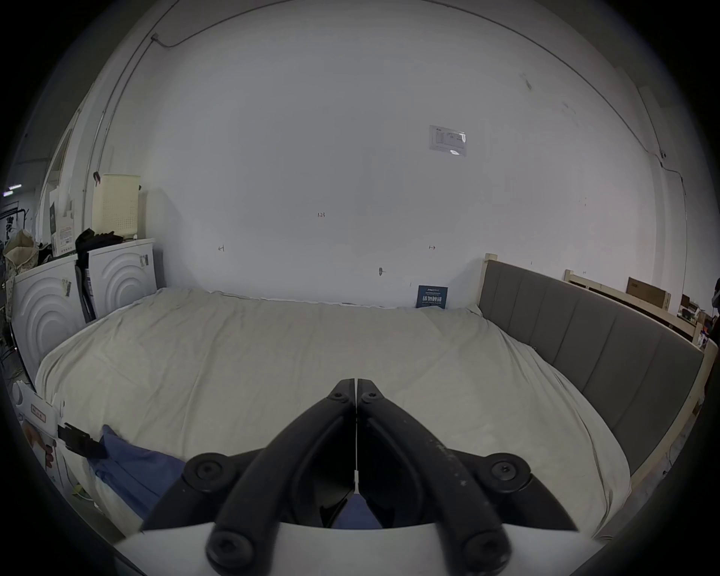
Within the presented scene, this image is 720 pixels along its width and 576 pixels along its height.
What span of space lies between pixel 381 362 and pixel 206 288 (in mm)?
1282

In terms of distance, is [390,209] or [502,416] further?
[390,209]

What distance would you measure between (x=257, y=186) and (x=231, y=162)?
274mm

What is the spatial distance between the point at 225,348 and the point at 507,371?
89.5 cm

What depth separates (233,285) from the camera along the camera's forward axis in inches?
47.09

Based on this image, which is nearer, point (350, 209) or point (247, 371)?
point (247, 371)

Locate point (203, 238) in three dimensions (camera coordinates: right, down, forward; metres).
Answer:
(-1.021, -0.328, 1.124)

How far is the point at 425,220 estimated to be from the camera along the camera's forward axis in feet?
3.565

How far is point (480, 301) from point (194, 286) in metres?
1.849

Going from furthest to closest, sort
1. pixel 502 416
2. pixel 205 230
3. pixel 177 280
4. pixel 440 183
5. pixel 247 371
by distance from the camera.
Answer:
pixel 177 280 → pixel 205 230 → pixel 440 183 → pixel 247 371 → pixel 502 416

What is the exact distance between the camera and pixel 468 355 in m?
0.636

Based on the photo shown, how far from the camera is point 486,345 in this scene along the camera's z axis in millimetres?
691

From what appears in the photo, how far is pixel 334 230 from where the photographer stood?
43.66 inches

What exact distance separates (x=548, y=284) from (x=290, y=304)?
113.5cm

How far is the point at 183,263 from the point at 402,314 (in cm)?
150.4

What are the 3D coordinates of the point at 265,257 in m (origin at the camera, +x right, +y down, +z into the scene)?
(-0.551, -0.179, 1.151)

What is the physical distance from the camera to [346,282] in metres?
1.179

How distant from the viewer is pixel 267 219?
1096mm

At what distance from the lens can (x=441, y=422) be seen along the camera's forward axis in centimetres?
38.8

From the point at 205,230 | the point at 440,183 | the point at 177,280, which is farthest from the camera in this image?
the point at 177,280

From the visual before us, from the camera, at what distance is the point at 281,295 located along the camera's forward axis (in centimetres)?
120.2

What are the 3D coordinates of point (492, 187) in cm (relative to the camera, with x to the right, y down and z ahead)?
(78.9, -60.3, 101.7)
